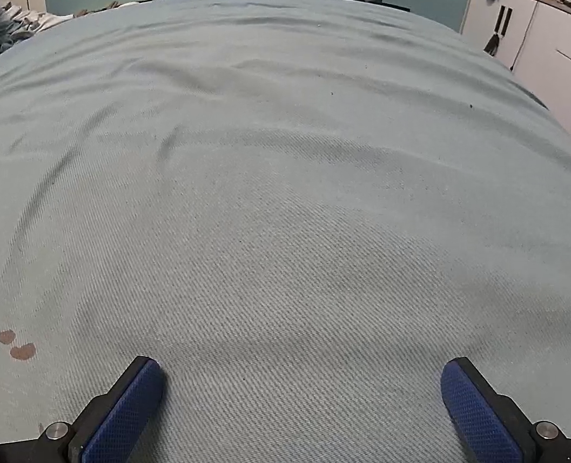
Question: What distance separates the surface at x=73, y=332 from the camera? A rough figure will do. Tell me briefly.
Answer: The distance from the camera to the surface at x=73, y=332 is 100 mm.

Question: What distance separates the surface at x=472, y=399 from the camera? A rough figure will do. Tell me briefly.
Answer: The distance from the camera to the surface at x=472, y=399 is 73 mm.

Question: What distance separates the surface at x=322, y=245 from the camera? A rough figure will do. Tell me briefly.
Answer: The distance from the camera to the surface at x=322, y=245 is 133 mm.

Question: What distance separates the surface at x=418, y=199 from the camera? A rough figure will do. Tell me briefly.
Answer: The distance from the camera to the surface at x=418, y=199 is 157 mm.

